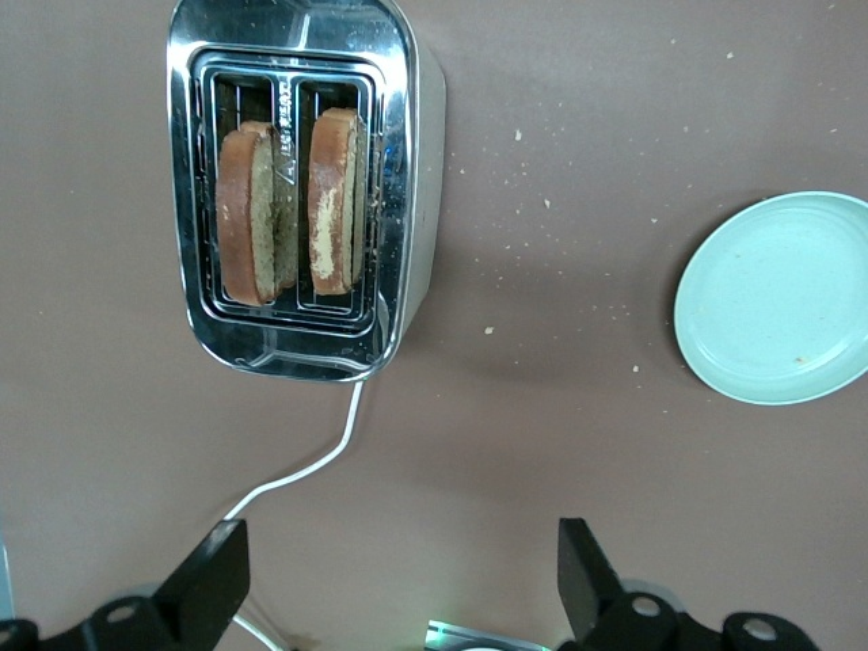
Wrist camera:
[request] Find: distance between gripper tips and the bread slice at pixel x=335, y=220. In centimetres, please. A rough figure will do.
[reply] 17 centimetres.
